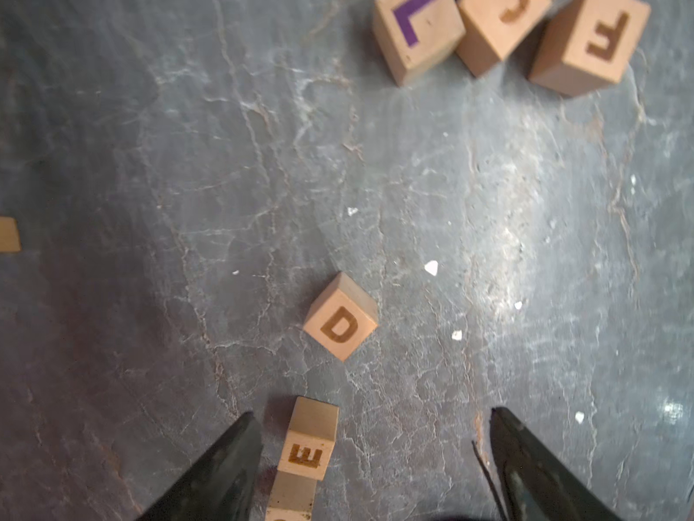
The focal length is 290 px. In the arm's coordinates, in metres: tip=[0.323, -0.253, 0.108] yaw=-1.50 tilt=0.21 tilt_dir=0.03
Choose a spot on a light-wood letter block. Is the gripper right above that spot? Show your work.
Light-wood letter block: pixel (594, 33)
Going straight down, the gripper lands at: (374, 323)
Error right in the image ≈ 0.097 m
Error up in the image ≈ 0.129 m
Image right, in the arm's axes = (cos(yaw), sin(yaw)) = (cos(-1.50), sin(-1.50)) = (0.071, -0.997)
Image up, in the arm's axes = (-sin(yaw), cos(yaw)) = (0.997, 0.071)
Move = error right × image right + error up × image up = 0.097 × (0.071, -0.997) + 0.129 × (0.997, 0.071) = (0.136, -0.088) m
Goal = tip + move = (0.323, -0.253) + (0.136, -0.088) = (0.459, -0.341) m
Distance to move = √(0.136² + (-0.088)²) = 0.162 m
Lined up (within 0.02 m)? 0.162 ≥ 0.02, so no
